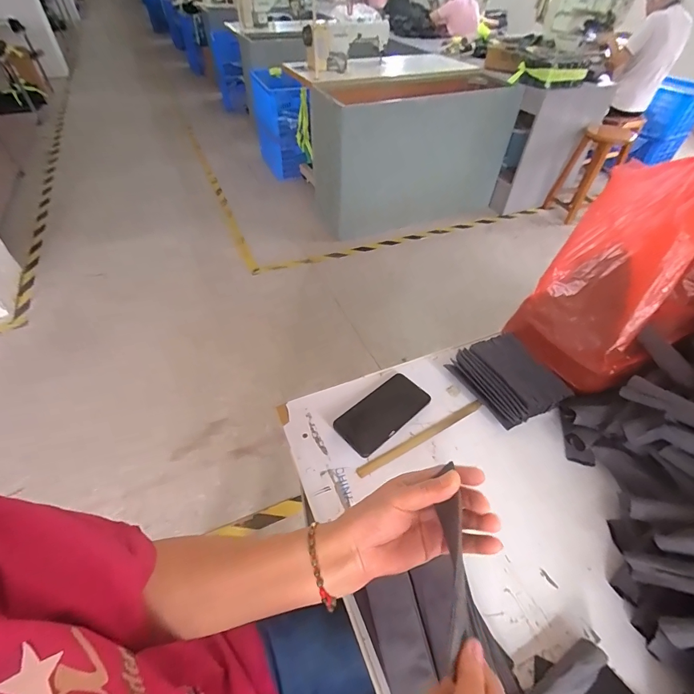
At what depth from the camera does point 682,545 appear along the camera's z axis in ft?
1.354

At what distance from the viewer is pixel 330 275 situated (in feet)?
7.155

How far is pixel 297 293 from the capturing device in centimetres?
222.4

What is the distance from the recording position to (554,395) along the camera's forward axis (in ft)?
2.011

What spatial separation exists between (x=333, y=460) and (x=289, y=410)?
0.117m

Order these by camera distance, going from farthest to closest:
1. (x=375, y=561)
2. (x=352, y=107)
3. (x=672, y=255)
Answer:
(x=352, y=107) > (x=672, y=255) > (x=375, y=561)

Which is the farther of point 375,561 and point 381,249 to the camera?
point 381,249

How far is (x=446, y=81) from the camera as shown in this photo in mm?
2202

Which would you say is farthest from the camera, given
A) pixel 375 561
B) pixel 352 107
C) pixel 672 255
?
pixel 352 107

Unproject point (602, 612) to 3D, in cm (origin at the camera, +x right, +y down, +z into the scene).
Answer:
(30.8, 32.0, 44.3)

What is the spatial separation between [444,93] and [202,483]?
2.370m

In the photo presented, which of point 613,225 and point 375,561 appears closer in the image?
point 375,561

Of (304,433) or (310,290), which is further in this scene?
(310,290)

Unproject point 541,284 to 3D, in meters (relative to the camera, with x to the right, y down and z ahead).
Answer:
(0.339, -0.109, 0.638)

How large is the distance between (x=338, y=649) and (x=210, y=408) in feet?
4.252

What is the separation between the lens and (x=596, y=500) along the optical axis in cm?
53.2

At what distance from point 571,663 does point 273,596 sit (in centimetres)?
33.3

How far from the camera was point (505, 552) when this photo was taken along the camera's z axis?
1.583 ft

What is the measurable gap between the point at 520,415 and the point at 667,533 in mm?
214

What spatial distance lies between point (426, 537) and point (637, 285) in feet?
1.607

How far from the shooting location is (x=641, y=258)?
54.7 cm

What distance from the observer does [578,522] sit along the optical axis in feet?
1.677

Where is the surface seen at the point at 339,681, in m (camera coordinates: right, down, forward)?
(-0.009, 0.411, 0.451)
